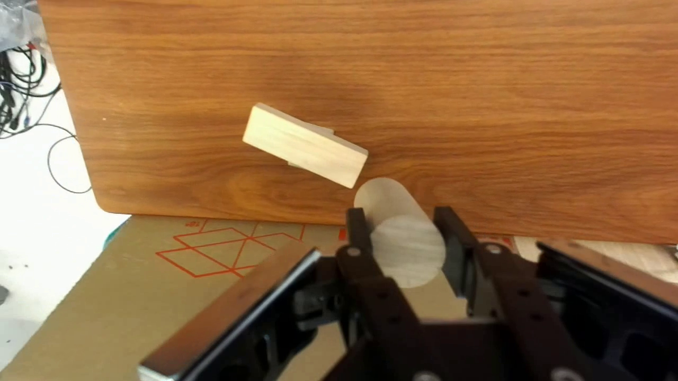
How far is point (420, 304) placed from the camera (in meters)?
0.293

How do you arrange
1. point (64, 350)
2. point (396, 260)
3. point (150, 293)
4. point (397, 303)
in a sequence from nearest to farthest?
point (397, 303) < point (396, 260) < point (64, 350) < point (150, 293)

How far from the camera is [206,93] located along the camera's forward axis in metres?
0.326

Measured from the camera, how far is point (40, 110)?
113.1cm

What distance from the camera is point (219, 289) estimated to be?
318 mm

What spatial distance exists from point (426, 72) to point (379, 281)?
23.2 cm

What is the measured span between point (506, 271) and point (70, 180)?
1421 mm

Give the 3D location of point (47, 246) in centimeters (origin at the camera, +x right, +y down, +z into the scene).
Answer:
(-99.5, 18.9, 133.1)

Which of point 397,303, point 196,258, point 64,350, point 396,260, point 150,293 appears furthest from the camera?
point 196,258

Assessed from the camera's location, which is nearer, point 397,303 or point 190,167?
point 397,303

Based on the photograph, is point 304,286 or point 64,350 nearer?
point 304,286

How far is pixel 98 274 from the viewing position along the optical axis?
33.1 cm

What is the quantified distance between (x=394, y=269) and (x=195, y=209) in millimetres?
274

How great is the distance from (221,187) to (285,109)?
9.9 cm

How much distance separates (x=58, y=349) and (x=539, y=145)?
15.21 inches

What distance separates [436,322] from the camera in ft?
0.317

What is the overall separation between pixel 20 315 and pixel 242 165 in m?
1.665

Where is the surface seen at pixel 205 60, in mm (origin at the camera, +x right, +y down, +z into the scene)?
(-108, -106, 315)

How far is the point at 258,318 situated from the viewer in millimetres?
95

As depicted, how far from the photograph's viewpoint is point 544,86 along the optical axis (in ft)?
0.946

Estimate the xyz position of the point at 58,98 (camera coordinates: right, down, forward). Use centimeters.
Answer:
(-80.1, -26.6, 111.3)

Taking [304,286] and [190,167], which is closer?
[304,286]

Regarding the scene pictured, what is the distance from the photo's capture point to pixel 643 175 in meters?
0.304
